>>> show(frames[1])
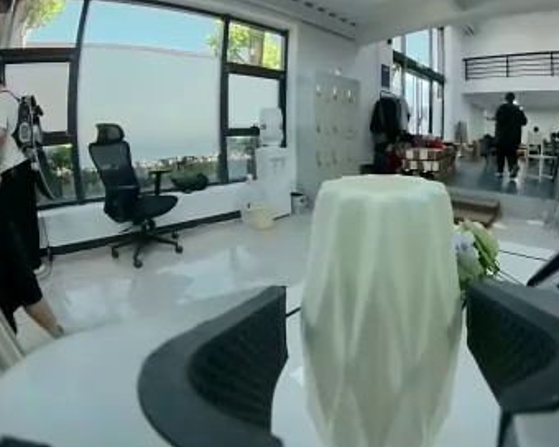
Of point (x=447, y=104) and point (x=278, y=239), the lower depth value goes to point (x=278, y=239).
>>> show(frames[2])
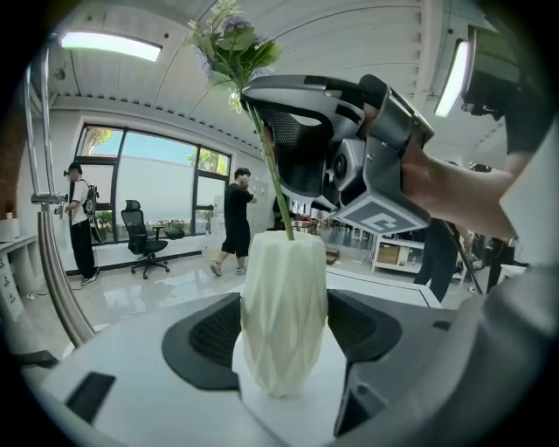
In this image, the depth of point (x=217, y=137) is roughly 8.3 feet.
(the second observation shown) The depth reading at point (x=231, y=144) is 9.4 feet.
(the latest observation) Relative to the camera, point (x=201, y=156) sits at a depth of 8.7 feet.
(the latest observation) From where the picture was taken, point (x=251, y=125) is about 7.9 feet away.
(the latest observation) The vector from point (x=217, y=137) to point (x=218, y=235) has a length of 7.3 feet.
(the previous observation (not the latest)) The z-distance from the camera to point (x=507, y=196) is 6.9 feet.
